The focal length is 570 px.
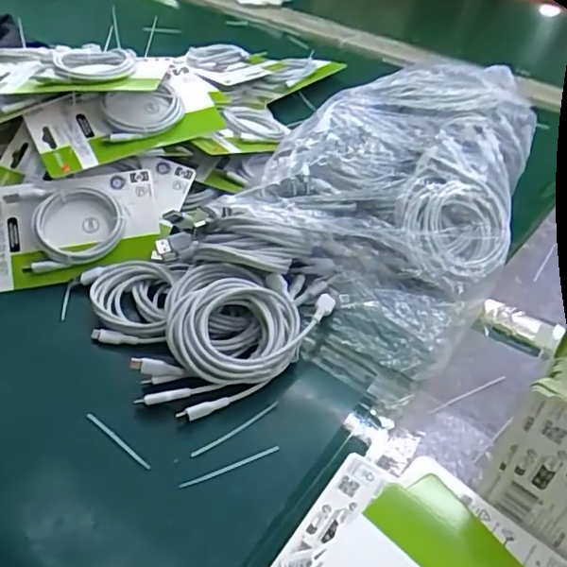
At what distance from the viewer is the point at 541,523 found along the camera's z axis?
0.34 meters

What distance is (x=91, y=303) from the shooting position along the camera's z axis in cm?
48.5

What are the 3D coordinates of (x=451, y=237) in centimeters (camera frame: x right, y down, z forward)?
(14.5, -4.0, 49.1)

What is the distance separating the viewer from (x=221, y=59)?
75.0cm

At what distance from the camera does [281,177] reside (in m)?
0.52

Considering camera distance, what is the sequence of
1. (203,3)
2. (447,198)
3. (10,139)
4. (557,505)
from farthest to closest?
(203,3)
(10,139)
(447,198)
(557,505)

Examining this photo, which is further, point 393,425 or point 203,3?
point 203,3

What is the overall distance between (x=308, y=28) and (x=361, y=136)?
0.61 m

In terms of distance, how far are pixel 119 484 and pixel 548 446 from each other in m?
0.28

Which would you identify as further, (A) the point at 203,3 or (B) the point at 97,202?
(A) the point at 203,3

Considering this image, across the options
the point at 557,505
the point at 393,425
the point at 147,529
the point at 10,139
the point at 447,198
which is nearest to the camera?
the point at 557,505

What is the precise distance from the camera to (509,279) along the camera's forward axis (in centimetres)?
52.3

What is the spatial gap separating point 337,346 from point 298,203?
128 mm

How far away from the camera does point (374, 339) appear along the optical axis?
1.527 feet

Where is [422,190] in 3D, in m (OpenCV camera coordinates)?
(0.121, -0.081, 0.495)

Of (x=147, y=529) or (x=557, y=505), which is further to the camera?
(x=147, y=529)

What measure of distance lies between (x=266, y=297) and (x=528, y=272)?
0.859 feet

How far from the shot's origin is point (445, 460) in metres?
0.40

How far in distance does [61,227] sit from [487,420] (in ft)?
1.32

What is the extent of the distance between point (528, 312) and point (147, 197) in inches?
14.42

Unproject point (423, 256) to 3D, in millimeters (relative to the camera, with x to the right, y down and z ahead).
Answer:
(114, -22, 461)

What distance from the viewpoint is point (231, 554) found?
34.9cm

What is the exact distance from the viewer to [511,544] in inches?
13.39
